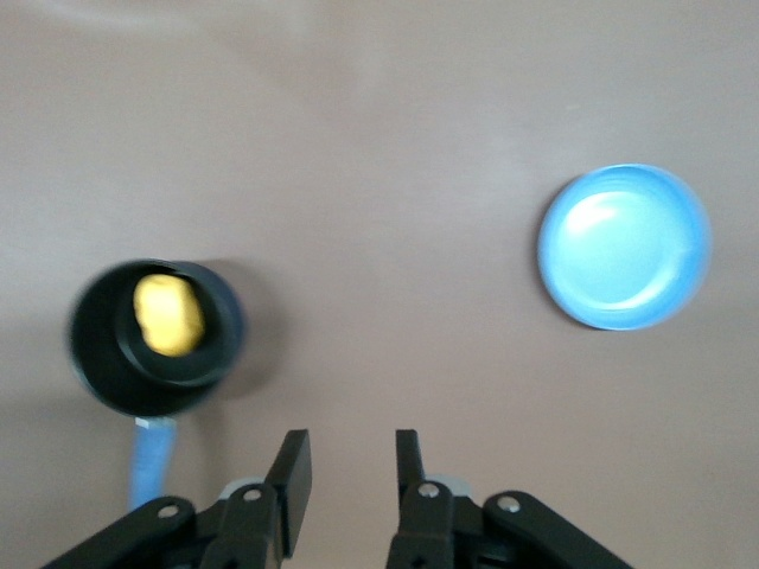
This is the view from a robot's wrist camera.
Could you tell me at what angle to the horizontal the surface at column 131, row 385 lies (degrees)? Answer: 85
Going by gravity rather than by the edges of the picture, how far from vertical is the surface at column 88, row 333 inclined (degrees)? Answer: 2
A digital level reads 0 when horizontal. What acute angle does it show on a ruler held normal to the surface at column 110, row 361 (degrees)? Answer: 1
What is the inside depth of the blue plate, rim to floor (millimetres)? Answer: 14
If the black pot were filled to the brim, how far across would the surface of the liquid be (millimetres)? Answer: 158
